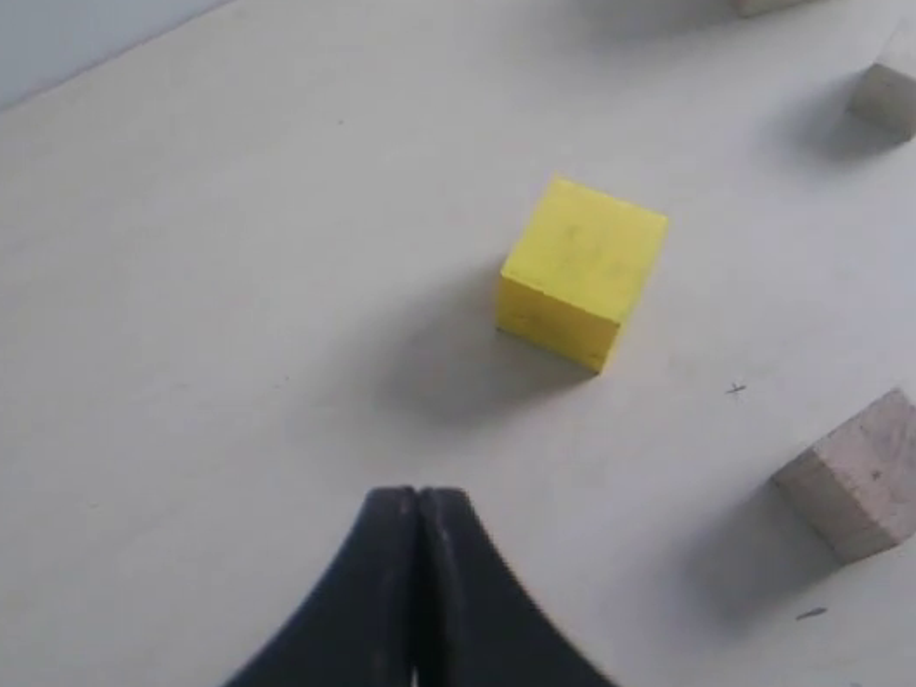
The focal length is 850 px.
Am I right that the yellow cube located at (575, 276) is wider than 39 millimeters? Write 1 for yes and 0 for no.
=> 1
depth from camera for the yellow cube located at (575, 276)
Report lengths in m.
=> ~0.386 meters
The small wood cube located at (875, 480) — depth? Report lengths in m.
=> ~0.352 meters
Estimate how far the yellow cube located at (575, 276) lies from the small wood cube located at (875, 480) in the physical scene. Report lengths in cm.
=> ~14.8 centimeters
